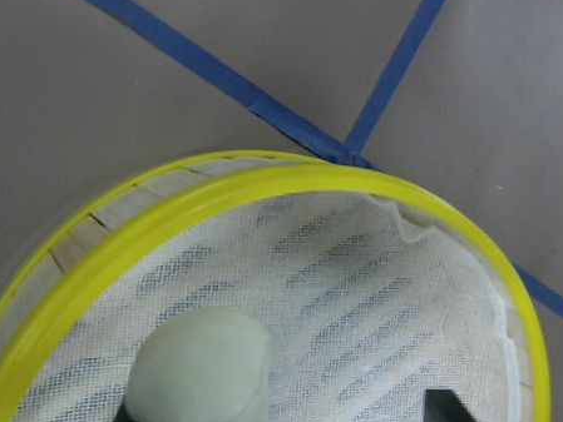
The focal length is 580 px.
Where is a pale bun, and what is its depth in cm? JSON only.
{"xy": [207, 395], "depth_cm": 13.8}
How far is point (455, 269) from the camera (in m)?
0.232
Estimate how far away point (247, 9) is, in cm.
22.8
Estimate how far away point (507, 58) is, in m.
0.285
